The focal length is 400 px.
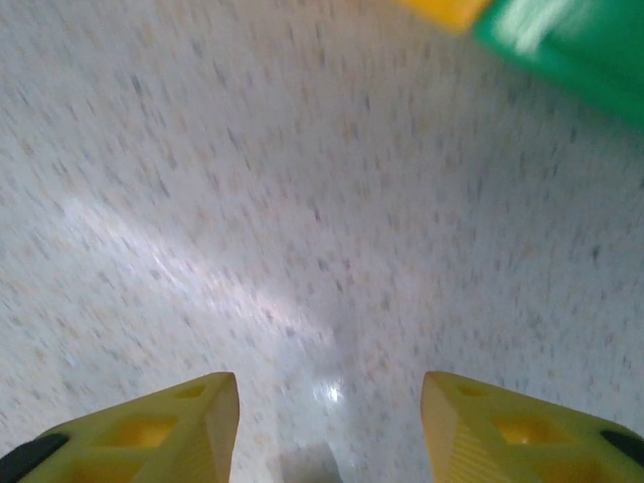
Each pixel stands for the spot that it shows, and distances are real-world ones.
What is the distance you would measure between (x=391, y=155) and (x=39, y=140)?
0.447ft

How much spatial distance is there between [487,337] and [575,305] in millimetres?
38

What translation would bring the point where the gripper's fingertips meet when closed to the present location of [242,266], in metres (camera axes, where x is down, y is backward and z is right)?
(-0.026, -0.071, -0.035)

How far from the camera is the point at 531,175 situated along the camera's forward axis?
15.0 centimetres

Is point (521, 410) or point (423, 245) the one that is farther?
point (423, 245)

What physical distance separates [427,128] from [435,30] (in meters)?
0.03

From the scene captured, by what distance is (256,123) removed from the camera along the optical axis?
14.7 centimetres

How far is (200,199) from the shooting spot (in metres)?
0.16

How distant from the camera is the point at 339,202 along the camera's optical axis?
155mm

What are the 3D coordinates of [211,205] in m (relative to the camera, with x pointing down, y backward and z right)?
(-0.016, -0.157, -0.044)

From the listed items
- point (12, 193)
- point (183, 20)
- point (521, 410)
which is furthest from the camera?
point (12, 193)

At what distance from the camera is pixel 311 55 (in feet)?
0.46

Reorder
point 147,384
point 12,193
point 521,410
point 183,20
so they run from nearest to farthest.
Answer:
point 521,410 < point 183,20 < point 12,193 < point 147,384

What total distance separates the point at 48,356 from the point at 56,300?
0.099ft

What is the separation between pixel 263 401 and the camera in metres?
0.18

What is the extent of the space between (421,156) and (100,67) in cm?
12.3

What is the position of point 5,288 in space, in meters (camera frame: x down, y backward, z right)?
(0.019, -0.170, -0.139)

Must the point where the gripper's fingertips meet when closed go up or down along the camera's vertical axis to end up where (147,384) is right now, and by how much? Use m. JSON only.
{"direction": "down", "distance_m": 0.031}

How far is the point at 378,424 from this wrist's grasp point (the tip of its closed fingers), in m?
0.11

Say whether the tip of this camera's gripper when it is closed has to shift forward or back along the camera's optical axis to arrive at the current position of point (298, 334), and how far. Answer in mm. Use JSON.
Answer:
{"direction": "forward", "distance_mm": 80}

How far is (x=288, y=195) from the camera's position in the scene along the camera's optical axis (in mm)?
155

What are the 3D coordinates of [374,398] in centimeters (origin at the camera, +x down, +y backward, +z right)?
(7.1, -18.2, 2.4)

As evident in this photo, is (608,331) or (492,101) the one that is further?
(608,331)

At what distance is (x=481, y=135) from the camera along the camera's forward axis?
0.479ft

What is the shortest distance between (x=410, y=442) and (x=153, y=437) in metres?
0.15

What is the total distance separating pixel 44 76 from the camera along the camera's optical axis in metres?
0.14
